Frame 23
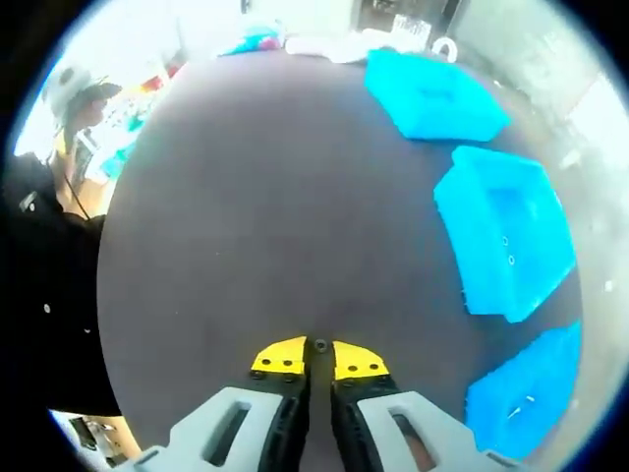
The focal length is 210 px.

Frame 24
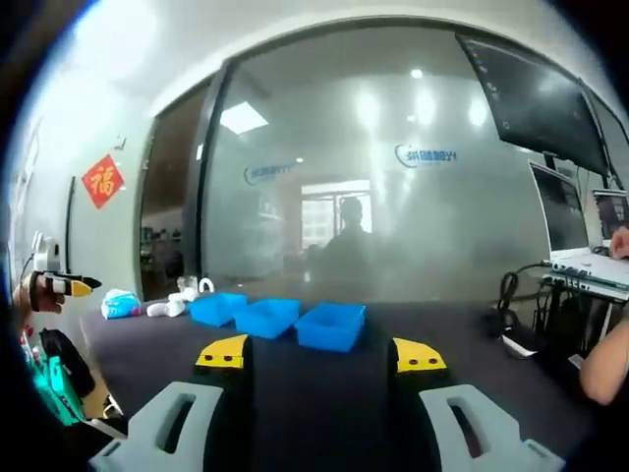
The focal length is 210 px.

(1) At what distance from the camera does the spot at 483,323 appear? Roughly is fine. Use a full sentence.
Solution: The depth of the spot at 483,323 is 38 centimetres.
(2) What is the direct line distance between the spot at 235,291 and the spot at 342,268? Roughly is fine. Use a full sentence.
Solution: The 3D distance between the spot at 235,291 and the spot at 342,268 comes to 51 centimetres.
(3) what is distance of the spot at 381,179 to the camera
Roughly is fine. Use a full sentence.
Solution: The spot at 381,179 appears at a camera distance of 70 centimetres.
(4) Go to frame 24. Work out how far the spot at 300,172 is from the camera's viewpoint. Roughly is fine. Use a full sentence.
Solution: From where the picture was taken, the spot at 300,172 is about 78 centimetres away.
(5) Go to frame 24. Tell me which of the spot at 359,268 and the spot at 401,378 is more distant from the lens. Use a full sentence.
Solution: Of the two, the spot at 359,268 and the spot at 401,378, the farther is the spot at 359,268.
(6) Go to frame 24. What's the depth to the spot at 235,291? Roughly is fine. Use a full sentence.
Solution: The spot at 235,291 appears at a camera distance of 88 centimetres.
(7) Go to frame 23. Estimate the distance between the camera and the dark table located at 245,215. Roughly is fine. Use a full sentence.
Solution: The distance from the camera to the dark table located at 245,215 is 14 centimetres.
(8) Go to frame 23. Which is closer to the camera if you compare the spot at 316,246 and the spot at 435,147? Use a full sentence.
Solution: When the spot at 316,246 and the spot at 435,147 are compared by distance to the camera, the closer is the spot at 316,246.
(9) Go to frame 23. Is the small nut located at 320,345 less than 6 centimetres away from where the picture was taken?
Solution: nope
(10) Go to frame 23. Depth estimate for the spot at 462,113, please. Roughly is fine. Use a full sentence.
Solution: The spot at 462,113 sits 14 centimetres from the camera.
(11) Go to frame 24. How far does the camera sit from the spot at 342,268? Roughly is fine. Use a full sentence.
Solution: The picture puts the spot at 342,268 at a depth of 74 centimetres.
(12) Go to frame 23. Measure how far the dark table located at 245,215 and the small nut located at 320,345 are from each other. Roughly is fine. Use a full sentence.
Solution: The estimated distance from the small nut located at 320,345 to the dark table located at 245,215 is 10 centimetres.
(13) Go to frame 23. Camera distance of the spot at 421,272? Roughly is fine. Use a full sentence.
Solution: The estimated depth of the spot at 421,272 from the camera is 14 centimetres.
